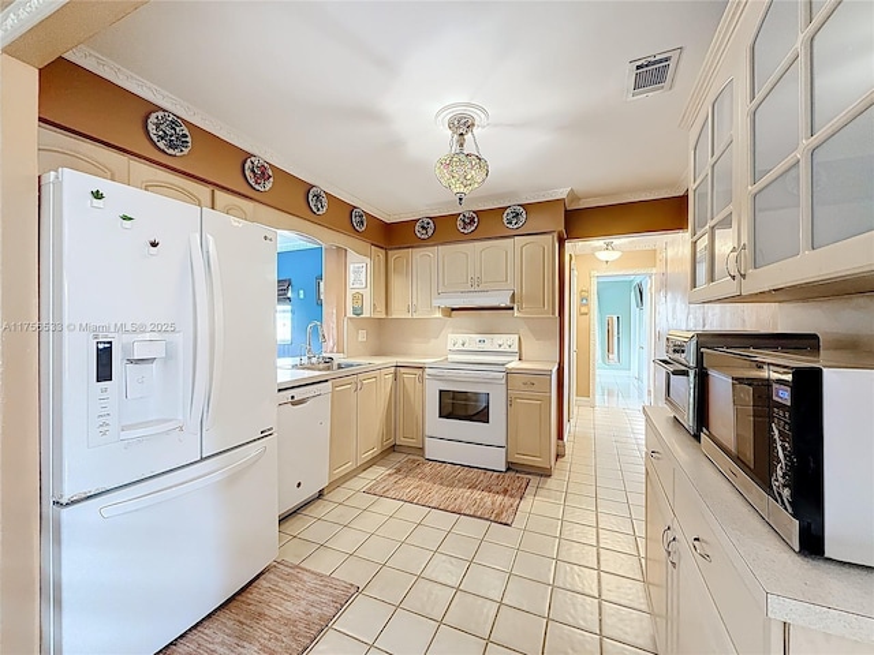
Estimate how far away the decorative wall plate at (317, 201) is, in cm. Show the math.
Endpoints: (317, 186), (317, 216)
Actual size ≈ 24.5 cm
Size in the image = 216 - 186 = 30 px
Focal length ≈ 370 px
Distance from the camera = focal length × actual size / size in the image = 370 × 24.5 / 30 = 302.2 cm
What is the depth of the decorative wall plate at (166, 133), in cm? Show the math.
Endpoints: (168, 111), (169, 155)
Actual size ≈ 23.8 cm
Size in the image = √((169 - 168)² + (155 - 111)²) = 44 px
Distance from the camera = focal length × actual size / size in the image = 370 × 23.8 / 44 = 200.1 cm
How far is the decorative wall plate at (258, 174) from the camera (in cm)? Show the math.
Endpoints: (258, 156), (258, 191)
Actual size ≈ 23.8 cm
Size in the image = 191 - 156 = 35 px
Distance from the camera = focal length × actual size / size in the image = 370 × 23.8 / 35 = 251.6 cm
